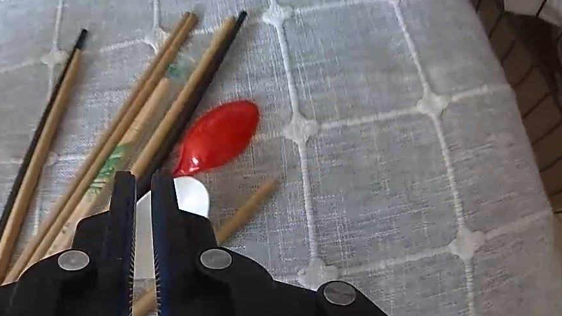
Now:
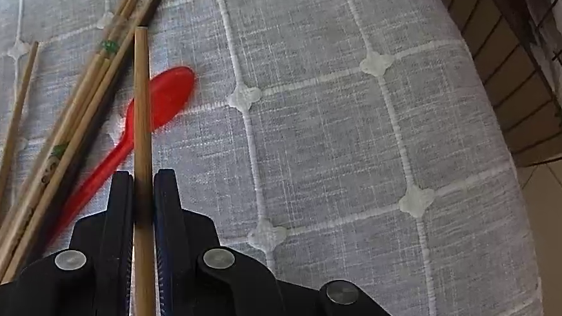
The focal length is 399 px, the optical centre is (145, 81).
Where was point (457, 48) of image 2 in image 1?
[506, 94]
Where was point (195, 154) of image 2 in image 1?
[247, 185]
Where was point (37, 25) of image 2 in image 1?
[77, 34]
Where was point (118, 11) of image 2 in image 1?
[175, 30]
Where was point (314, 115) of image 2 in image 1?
[371, 152]
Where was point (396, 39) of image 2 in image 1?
[452, 80]
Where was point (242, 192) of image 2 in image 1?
[295, 228]
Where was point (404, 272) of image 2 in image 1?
[448, 314]
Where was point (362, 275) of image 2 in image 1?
out of view
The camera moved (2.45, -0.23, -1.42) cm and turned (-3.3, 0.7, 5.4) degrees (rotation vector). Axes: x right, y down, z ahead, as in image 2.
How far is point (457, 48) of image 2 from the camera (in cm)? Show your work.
Same point in image 1: (506, 94)
Lens distortion: too large to triangulate
Depth ≈ 16.1 cm
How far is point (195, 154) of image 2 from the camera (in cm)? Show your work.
Same point in image 1: (247, 185)
Lens distortion: too large to triangulate
Depth ≈ 19.9 cm
